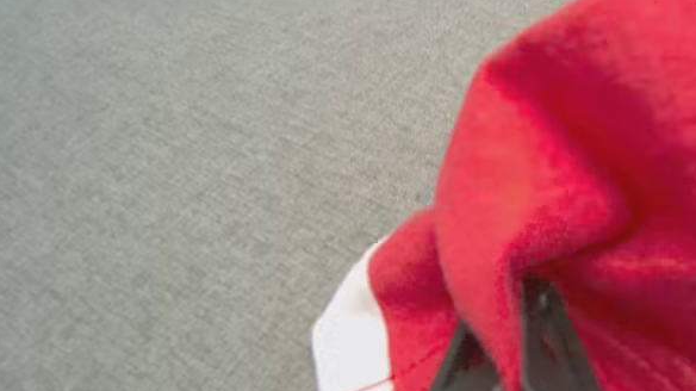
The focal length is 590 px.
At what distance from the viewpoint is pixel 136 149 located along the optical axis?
0.198 meters

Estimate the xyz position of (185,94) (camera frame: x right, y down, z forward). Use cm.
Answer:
(-5.1, -3.2, 21.3)

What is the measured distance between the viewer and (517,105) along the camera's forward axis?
88mm

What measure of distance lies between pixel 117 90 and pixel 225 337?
11.6 cm

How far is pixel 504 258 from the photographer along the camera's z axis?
0.083 m

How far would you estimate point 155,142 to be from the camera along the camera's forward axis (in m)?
0.198

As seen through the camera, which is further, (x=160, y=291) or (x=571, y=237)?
(x=160, y=291)

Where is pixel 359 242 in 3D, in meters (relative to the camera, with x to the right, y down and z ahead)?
(0.003, 0.012, 0.151)

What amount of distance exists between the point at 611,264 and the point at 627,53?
1.26 inches

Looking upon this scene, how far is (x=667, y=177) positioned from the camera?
7.4cm

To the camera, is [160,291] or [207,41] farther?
[207,41]

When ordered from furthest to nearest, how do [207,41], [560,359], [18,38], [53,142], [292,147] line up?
[18,38]
[207,41]
[53,142]
[292,147]
[560,359]

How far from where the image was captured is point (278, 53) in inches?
8.67

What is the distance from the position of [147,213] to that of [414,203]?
0.073 metres

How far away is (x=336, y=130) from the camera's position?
0.184 m

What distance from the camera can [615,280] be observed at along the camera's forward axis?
3.34 inches

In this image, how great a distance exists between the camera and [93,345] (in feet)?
0.494

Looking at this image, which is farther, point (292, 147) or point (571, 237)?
point (292, 147)

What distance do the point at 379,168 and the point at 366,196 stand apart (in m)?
0.011

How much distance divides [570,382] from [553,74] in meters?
0.043

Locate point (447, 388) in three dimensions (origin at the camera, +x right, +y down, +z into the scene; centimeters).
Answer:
(1.3, 2.5, 7.6)

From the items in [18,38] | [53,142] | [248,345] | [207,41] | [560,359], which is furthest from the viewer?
[18,38]

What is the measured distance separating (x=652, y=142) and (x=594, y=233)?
0.054 feet
